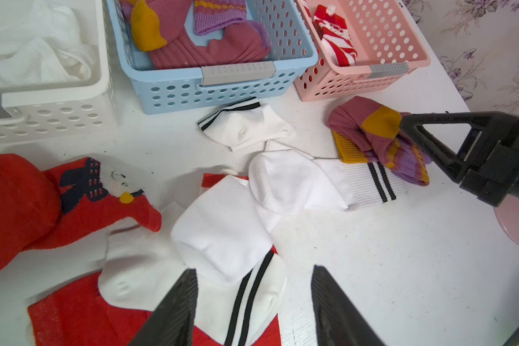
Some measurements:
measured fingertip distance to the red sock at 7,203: 215 millimetres
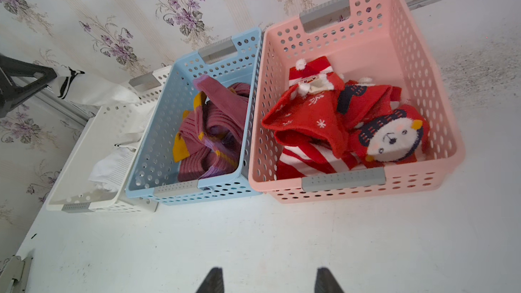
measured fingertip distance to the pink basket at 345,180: 159 millimetres
